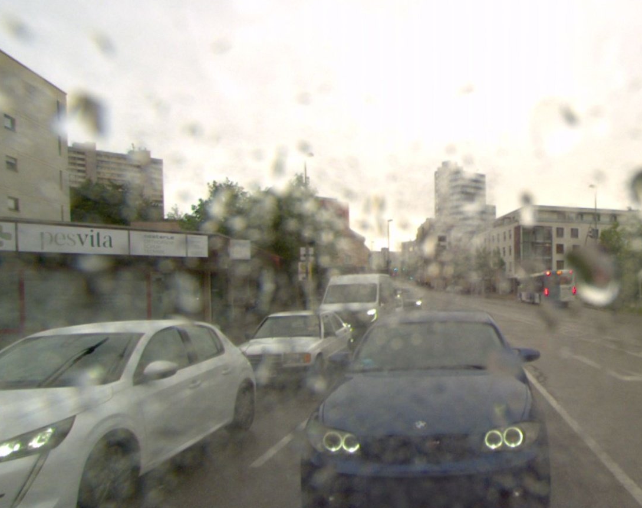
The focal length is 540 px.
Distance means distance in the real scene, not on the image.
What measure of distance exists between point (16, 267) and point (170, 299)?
577 cm

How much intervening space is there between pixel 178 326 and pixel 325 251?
83.5ft

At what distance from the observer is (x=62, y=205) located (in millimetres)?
49346

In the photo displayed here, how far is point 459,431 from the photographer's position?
10.8 ft

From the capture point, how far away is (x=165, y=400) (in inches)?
209

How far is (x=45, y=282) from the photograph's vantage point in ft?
65.5

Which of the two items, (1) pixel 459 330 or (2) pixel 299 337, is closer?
(1) pixel 459 330

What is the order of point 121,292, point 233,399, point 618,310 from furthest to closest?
1. point 618,310
2. point 121,292
3. point 233,399

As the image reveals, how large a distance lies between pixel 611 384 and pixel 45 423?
8.25 m

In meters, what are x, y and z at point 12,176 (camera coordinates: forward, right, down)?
(43.09, -19.50, -4.87)

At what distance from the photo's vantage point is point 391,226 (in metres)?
65.4

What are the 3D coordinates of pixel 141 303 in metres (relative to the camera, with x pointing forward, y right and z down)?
(21.68, -6.08, 1.92)

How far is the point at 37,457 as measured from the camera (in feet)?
13.3

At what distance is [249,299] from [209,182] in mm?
16021

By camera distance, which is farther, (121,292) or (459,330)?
(121,292)

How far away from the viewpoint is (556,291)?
41098 mm

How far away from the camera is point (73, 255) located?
1914 cm

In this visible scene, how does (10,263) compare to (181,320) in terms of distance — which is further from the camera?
(181,320)

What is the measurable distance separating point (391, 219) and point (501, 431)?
63.0m

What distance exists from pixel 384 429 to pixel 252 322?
27.5m

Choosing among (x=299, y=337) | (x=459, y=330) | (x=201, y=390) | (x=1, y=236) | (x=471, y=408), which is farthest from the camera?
(x=1, y=236)

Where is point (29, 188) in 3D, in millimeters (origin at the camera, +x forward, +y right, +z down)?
(45017, -19361, -4281)

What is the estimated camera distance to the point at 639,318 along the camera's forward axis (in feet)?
80.9
